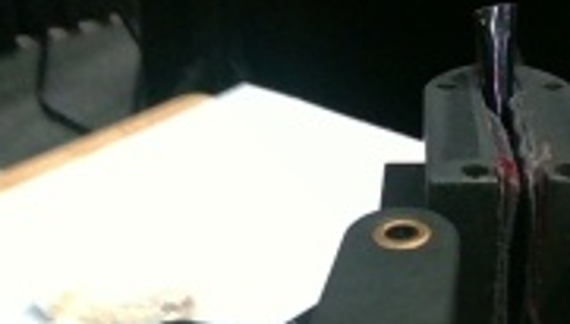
The point at [549, 1] lies at roughly 110.5cm from the camera.
The point at [250, 108] and the point at [357, 193] are 17.6cm apart.
From the viewpoint, the point at [86, 73] is farther than the point at [250, 108] by approximately 164.9cm.
Checking the point at [495, 306] against the point at [357, 193], the one with less depth is the point at [495, 306].
The 3D distance between the point at [549, 1] and the point at [568, 253] comes to 114.7cm.
Going straight from the point at [524, 180] to the point at [495, 306] covers 1.6cm.
In camera coordinates, the point at [568, 253] has a depth of 7.7cm.
Looking through the camera, the point at [524, 180] is about 8.3cm away.
